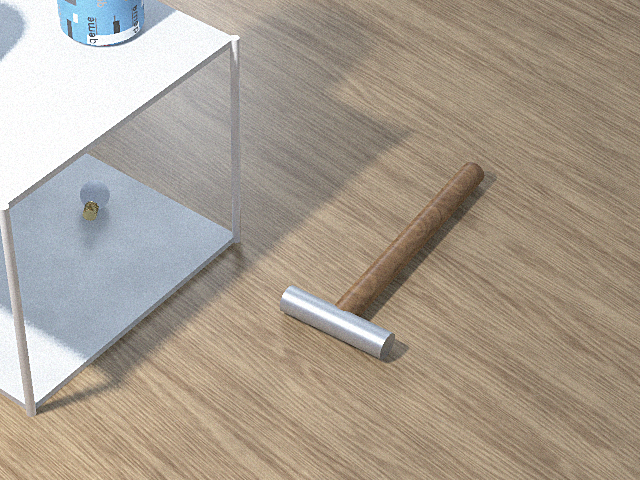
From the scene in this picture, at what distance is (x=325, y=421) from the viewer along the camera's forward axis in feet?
4.86

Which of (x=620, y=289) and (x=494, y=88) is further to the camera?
(x=494, y=88)

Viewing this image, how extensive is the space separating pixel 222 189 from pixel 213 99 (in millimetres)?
148

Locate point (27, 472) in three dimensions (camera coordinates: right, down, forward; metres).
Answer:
(-0.249, 0.198, 1.430)

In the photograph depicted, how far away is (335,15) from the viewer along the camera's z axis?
1.93 meters

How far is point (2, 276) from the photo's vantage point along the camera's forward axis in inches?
62.76

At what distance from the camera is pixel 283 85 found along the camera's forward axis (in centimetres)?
183.5

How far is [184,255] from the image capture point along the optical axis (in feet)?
5.32

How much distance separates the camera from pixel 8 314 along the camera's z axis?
5.109 ft

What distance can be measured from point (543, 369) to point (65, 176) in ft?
1.72

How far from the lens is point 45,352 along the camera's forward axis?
4.997 ft

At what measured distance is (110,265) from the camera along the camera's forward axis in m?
1.61

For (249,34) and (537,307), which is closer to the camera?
(537,307)

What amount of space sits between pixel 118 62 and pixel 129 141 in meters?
0.31

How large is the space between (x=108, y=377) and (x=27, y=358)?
0.10 m

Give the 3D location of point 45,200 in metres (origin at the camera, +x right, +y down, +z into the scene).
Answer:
(-0.274, -0.039, 1.675)

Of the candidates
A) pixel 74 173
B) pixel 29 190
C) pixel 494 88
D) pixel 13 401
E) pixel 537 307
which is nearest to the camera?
pixel 29 190
